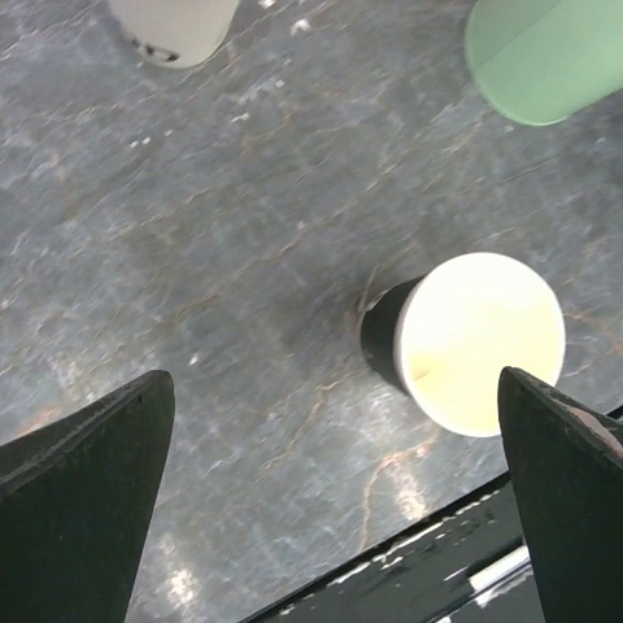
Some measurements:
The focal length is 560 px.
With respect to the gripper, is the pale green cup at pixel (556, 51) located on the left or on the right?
right
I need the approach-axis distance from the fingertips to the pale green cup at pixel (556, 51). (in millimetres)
241
